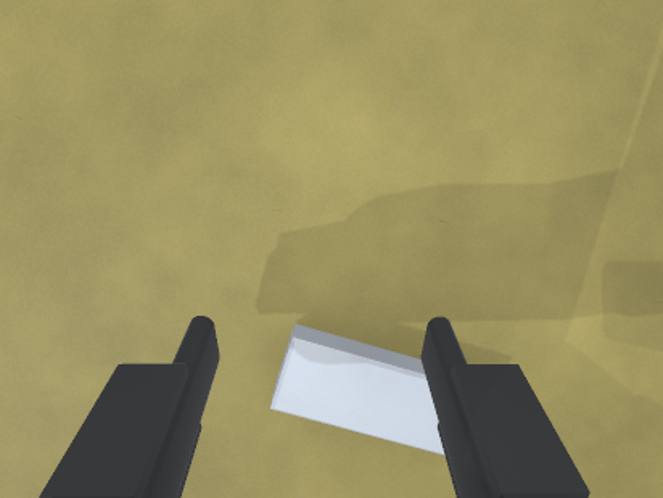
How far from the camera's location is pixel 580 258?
151mm

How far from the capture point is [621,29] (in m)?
0.137

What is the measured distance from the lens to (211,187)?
139mm

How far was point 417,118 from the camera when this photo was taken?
0.455ft

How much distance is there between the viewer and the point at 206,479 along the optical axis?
0.520ft

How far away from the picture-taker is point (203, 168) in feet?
0.453

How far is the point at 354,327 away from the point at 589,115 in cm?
12.4

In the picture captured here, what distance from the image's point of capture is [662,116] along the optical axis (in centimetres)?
14.3

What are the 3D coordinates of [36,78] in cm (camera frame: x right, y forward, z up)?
(-10.7, 13.0, 6.2)

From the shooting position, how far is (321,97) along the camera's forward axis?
0.136 m

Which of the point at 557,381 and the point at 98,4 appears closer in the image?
the point at 98,4

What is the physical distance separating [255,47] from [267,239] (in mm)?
71

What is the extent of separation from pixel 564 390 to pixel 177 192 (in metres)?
0.177

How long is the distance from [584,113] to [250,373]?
0.548 feet

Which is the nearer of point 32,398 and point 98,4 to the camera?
point 98,4

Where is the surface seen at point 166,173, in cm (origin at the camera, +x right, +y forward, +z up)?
(-6.2, 13.8, 2.9)

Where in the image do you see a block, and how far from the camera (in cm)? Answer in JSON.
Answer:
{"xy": [356, 389], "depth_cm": 13.8}
